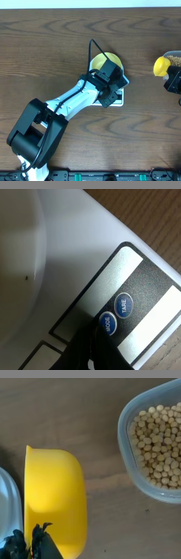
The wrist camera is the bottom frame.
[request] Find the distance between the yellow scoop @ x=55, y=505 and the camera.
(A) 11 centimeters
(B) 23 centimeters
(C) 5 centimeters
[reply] (A)
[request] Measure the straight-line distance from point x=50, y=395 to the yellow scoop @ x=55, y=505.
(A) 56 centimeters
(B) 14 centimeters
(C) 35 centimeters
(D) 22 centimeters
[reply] (C)
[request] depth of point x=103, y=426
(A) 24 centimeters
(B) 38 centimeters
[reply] (B)
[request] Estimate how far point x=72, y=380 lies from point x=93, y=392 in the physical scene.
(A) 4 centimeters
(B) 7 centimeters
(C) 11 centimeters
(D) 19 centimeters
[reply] (A)
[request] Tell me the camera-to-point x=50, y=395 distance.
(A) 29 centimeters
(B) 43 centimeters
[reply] (B)
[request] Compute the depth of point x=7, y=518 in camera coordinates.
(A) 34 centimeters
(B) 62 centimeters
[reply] (A)
